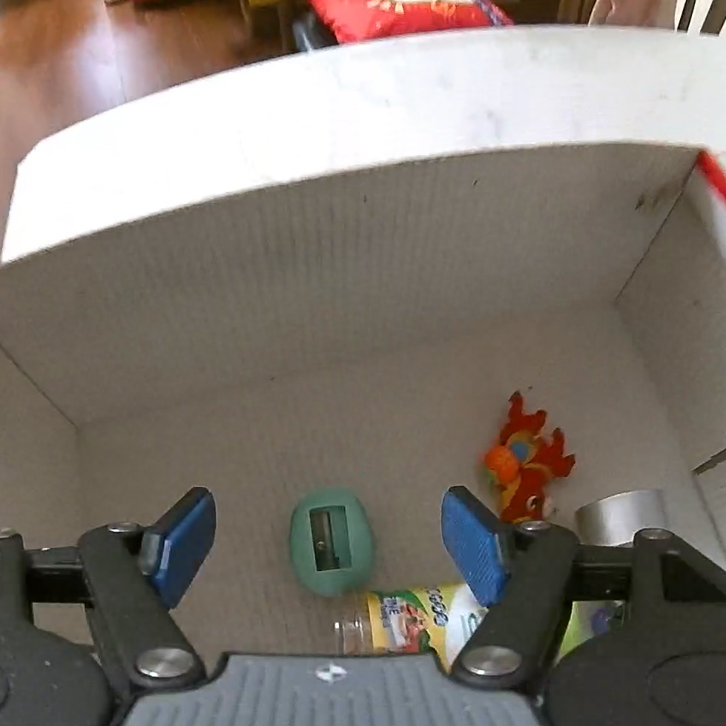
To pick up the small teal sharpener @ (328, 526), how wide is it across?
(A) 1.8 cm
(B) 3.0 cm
(B) 3.0 cm
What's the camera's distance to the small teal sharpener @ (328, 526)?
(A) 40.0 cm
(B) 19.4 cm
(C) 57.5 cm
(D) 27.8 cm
(B) 19.4 cm
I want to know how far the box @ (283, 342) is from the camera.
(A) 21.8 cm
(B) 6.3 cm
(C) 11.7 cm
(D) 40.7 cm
(A) 21.8 cm
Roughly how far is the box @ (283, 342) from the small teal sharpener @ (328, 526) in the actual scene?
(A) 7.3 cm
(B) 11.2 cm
(A) 7.3 cm
